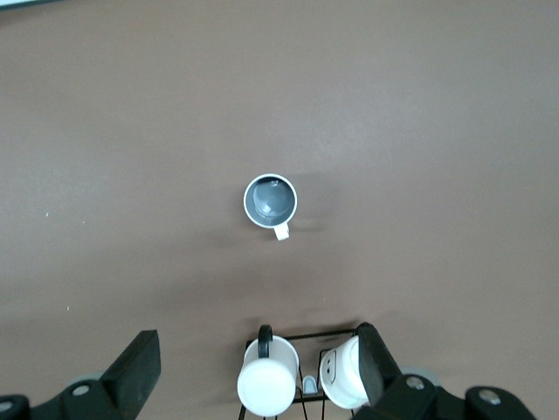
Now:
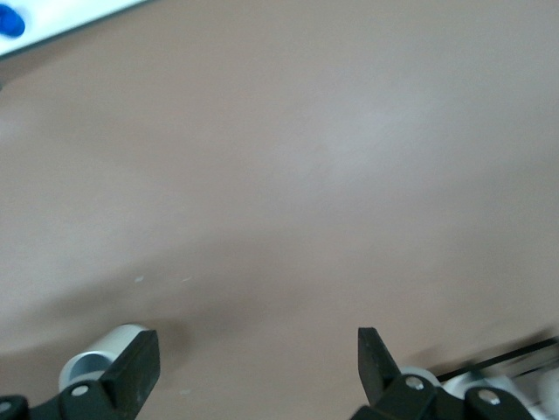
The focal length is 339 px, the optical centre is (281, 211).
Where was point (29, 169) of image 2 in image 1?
out of view
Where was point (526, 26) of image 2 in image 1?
[382, 77]
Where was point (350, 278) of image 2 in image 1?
[208, 249]
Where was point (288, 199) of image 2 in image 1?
[170, 177]
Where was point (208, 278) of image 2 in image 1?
[99, 226]
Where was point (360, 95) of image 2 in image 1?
[240, 106]
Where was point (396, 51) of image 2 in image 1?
[276, 75]
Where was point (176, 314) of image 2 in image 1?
[70, 249]
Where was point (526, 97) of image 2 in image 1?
[373, 134]
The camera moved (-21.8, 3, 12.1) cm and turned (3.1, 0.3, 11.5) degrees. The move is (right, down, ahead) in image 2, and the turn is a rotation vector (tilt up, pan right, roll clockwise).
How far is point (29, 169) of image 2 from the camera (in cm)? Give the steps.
Same point in image 1: out of view, so can't triangulate
Depth: about 48.6 cm
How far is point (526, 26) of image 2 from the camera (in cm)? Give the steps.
Same point in image 1: (382, 77)
Lens distortion: small
Without the rotation = (382, 77) rotated by (-3.1, -0.3, -11.5) degrees = (352, 81)
Shift in x = 352 - 526 = -174 px
Pixels from centre = 352 - 281 = 71 px
Depth = (focal length * move right - pixels from centre * move ahead) / shift = (339 * (-21.8) - 71 * 12.1) / (-174) = (-7390.2 - 859.1) / (-174) = -8249.3 / (-174) = 47.4 cm
